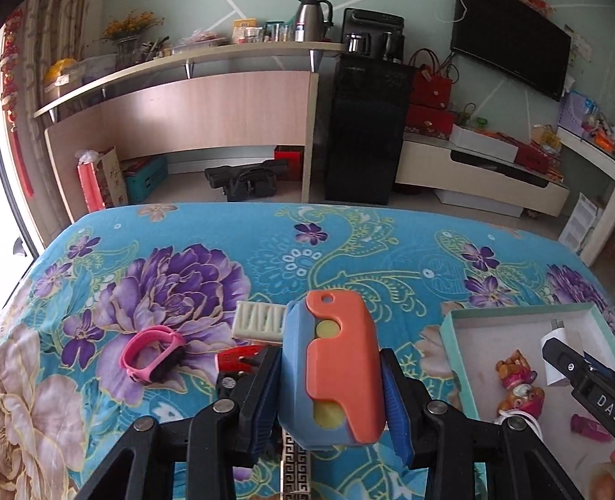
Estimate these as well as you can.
Which of the spot at x=332, y=139 or the cloth at x=367, y=253 is the shorter distance from the camera?
Answer:
cloth at x=367, y=253
What's the distance from my viewpoint to the spot at x=327, y=404 in centimeters?
Answer:
8.8
Identify whichever of the spot at x=228, y=75 and the spot at x=287, y=445 lies farther from the camera.
Answer:
spot at x=228, y=75
